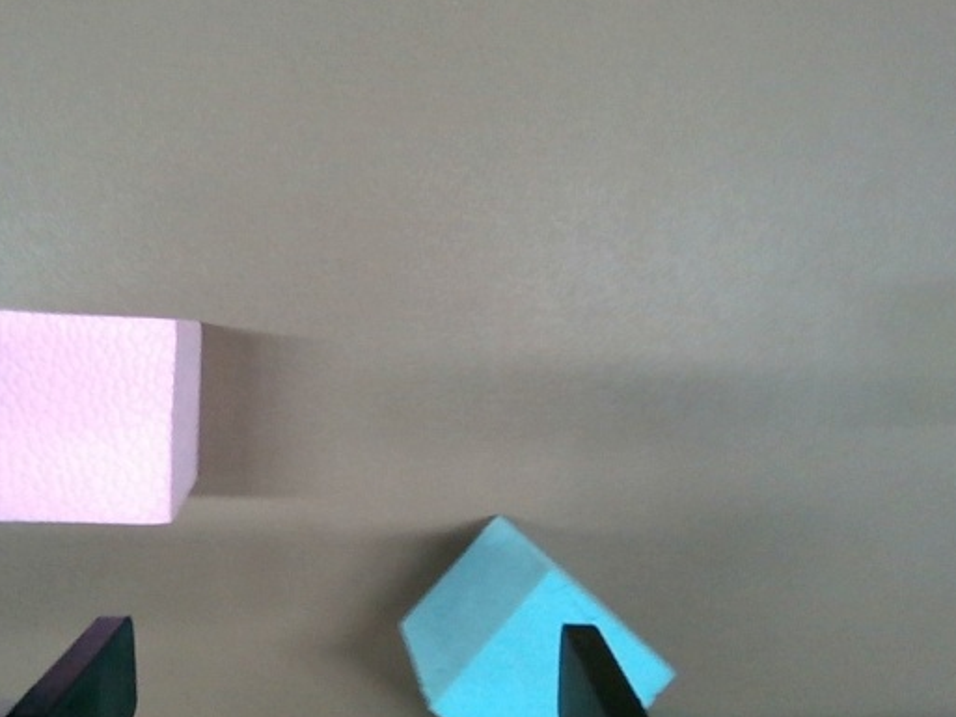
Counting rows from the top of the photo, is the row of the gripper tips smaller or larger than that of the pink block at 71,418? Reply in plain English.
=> The row number is larger for the gripper tips.
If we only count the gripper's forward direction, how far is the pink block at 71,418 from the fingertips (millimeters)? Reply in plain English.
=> In the pointing direction, the distance still to close between the jaws and the pink block at 71,418 is 41 millimeters.
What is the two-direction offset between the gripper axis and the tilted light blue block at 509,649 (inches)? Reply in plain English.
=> The alignment correction needed for the tilted light blue block at 509,649 in the gripper's own frame is 1.8 inches to the right and 1.0 inches down.
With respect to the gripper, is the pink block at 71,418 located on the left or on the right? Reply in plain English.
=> The pink block at 71,418 is positioned to the gripper's left.
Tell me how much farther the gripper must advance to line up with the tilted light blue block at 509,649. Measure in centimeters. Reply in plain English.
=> Projected onto the approach axis, the distance from the fingertips to the tilted light blue block at 509,649 comes to 6.0 centimeters.
